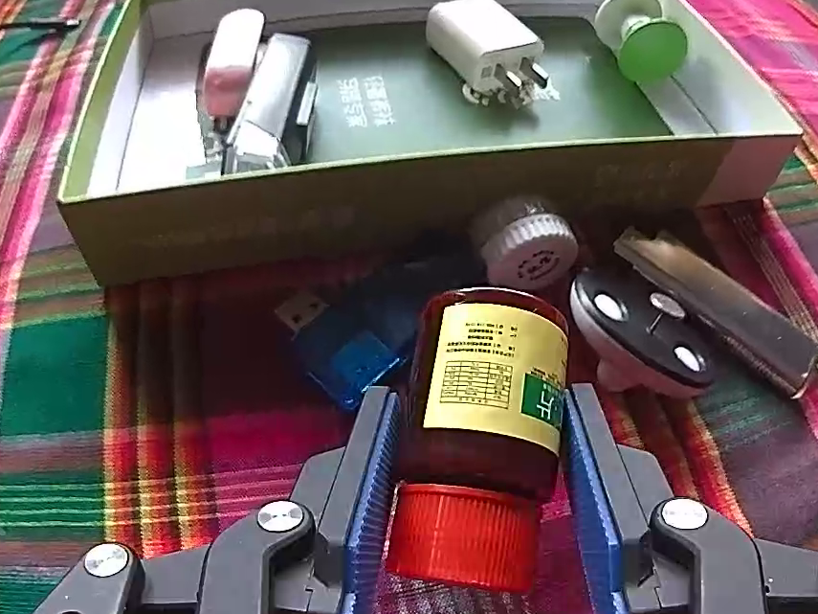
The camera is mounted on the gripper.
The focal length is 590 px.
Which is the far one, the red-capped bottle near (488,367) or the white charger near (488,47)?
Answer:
white charger
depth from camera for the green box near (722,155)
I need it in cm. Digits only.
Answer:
18.5
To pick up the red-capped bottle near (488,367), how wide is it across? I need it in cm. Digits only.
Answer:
2.8
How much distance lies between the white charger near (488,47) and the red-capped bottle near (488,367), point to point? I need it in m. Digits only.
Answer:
0.149
